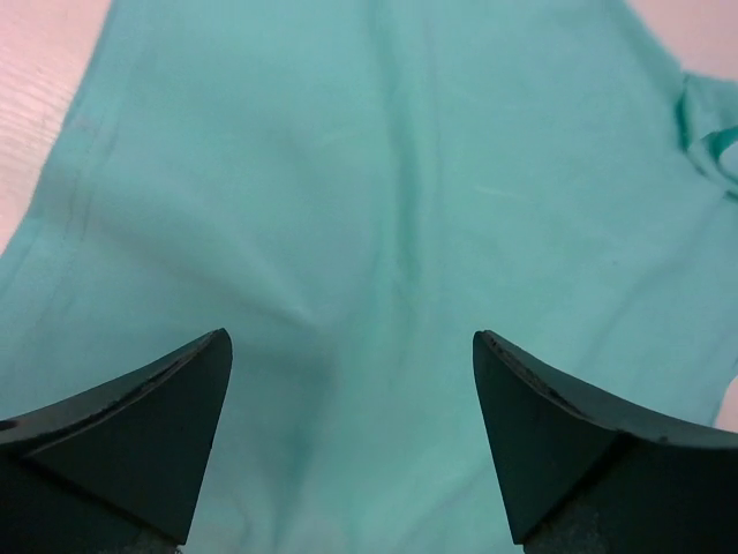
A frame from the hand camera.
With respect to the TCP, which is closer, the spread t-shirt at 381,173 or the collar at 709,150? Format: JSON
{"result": "spread t-shirt"}
